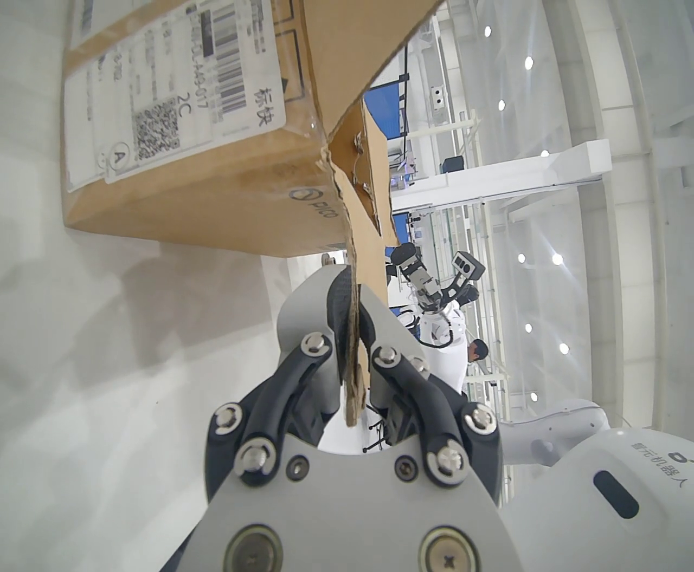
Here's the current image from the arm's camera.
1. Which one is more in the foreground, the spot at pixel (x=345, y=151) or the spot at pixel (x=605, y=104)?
spot at pixel (x=345, y=151)
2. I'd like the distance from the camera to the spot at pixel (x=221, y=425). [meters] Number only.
0.07
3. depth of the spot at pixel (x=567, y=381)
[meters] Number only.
5.23
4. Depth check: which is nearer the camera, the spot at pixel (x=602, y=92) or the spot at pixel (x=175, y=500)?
spot at pixel (x=175, y=500)
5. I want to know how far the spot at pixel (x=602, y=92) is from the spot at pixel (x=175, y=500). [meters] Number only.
5.98
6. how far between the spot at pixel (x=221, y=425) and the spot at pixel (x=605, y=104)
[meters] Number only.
5.87
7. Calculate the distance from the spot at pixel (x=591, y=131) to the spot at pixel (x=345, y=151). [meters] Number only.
5.70
